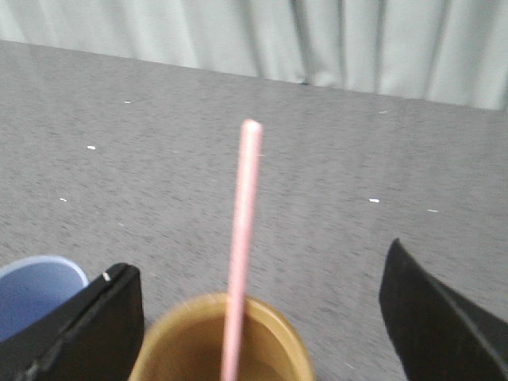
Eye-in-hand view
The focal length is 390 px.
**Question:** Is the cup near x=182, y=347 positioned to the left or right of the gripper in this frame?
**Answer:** Left.

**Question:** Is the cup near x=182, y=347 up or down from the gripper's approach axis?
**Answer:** Down.

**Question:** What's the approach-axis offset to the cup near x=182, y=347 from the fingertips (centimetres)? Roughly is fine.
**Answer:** About 6cm.

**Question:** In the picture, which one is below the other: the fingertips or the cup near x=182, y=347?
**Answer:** The cup near x=182, y=347.

